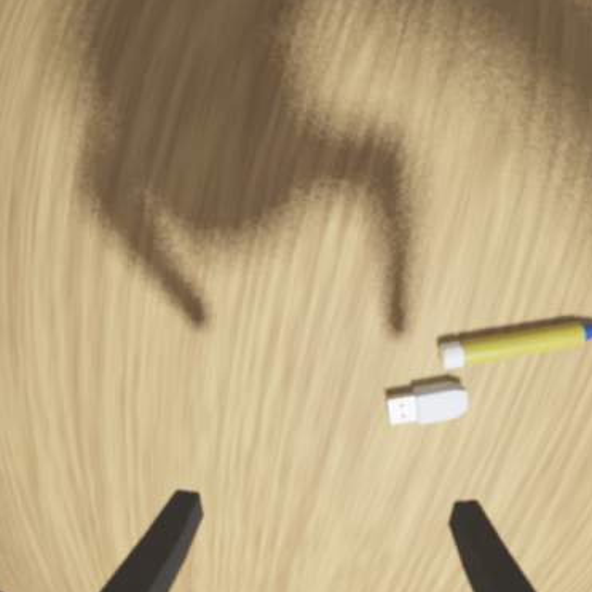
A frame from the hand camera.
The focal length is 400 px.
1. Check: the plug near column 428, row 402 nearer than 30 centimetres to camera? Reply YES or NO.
YES
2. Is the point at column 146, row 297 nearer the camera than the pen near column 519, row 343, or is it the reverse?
pen near column 519, row 343
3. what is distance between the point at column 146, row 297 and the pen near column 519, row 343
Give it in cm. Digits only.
16.3
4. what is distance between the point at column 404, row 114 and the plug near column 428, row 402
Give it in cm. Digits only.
11.9
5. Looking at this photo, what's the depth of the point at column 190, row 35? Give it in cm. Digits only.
14.6
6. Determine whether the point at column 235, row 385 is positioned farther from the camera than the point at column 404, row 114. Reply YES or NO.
YES
